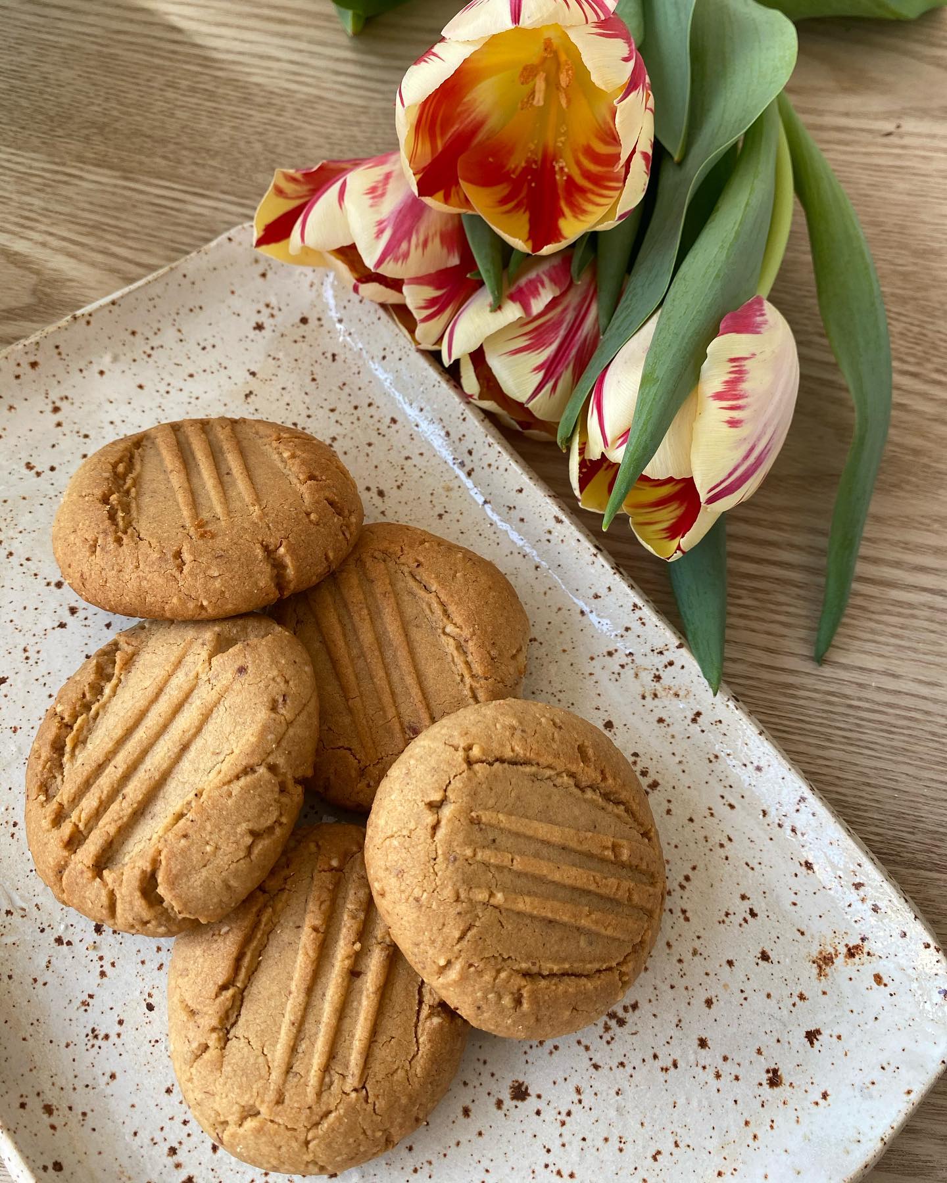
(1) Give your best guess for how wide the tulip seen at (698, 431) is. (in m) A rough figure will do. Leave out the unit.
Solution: 0.05
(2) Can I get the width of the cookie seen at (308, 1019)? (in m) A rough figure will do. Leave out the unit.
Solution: 0.06
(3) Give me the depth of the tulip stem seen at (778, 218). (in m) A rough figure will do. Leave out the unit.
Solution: 0.29
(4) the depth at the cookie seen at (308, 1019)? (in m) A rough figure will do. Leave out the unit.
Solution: 0.25
